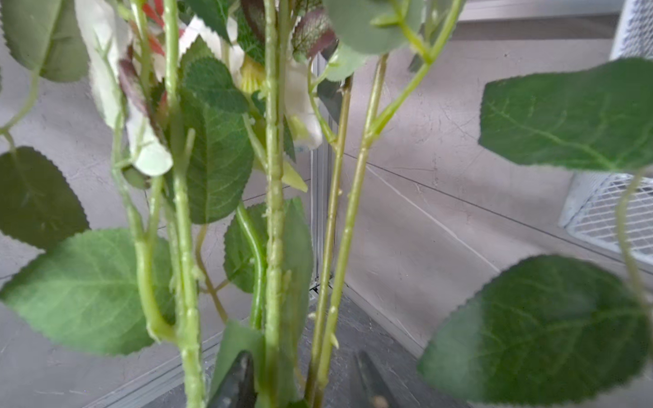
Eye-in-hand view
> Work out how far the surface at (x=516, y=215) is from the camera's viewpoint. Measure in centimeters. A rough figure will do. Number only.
33
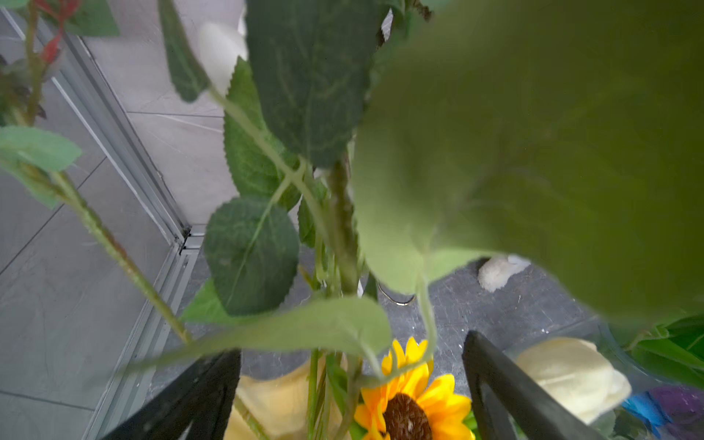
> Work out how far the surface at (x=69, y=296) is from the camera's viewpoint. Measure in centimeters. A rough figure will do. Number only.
32
